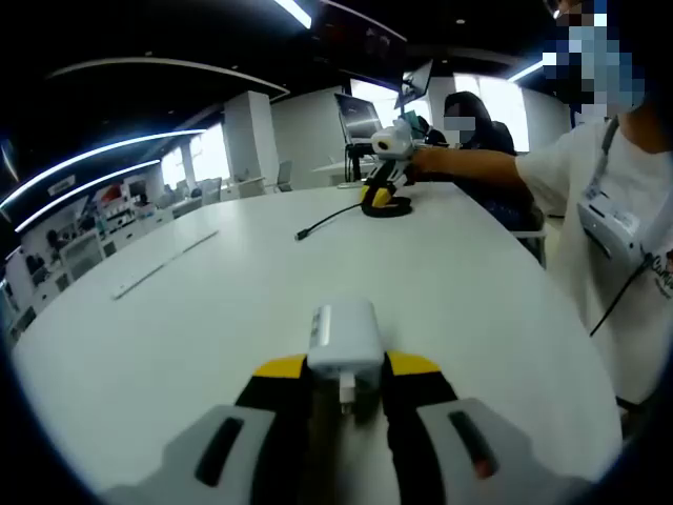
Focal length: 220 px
Q: Check whether the spot at pixel (x=450, y=157) lies at a greater depth than the spot at pixel (x=357, y=304). Reply YES or NO.
A: YES.
Q: Which of these two is further from the camera: the spot at pixel (x=199, y=120), the spot at pixel (x=504, y=358)?
A: The spot at pixel (x=199, y=120).
Q: Is the spot at pixel (x=495, y=116) farther from the camera than the spot at pixel (x=263, y=91), or is it the other way around?
A: The spot at pixel (x=263, y=91).
Q: Estimate how far the spot at pixel (x=211, y=339) lies from the spot at pixel (x=357, y=304) in the physical scene. No need to be exact.
A: 13 cm.
Q: Give me the range from the camera to the spot at pixel (x=211, y=339). No need to be exact.
A: 15 cm.
Q: what's the real distance the spot at pixel (x=504, y=358) to the spot at pixel (x=495, y=116)
No need to be exact.
A: 531 cm.
